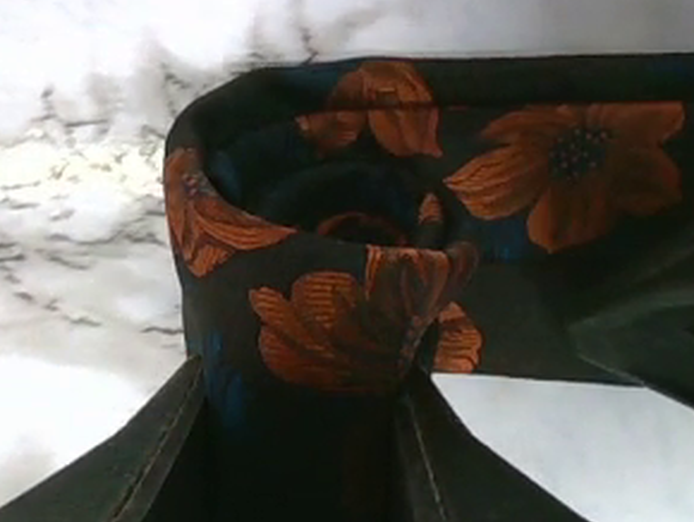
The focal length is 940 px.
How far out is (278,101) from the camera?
0.18 meters

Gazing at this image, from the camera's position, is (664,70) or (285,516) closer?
(285,516)

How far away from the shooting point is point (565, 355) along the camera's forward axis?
0.659ft

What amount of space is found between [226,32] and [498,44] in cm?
5.3

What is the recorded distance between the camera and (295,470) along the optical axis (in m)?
0.13

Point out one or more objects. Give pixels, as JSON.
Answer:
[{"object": "floral tie", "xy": [362, 329]}]

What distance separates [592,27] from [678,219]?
0.04 meters

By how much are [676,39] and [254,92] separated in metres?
0.08

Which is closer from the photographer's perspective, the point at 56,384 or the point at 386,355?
the point at 386,355

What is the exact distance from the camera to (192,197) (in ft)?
0.42

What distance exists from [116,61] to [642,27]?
0.338 ft

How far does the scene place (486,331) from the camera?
200 mm

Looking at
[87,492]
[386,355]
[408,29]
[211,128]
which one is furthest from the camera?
[408,29]

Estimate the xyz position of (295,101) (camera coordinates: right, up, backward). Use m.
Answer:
(-0.010, 0.030, -0.179)

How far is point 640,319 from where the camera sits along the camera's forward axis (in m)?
0.17

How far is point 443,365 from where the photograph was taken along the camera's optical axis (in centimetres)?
20.8

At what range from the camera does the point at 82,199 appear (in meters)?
0.20

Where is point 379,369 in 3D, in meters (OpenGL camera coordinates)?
(0.004, -0.015, -0.125)
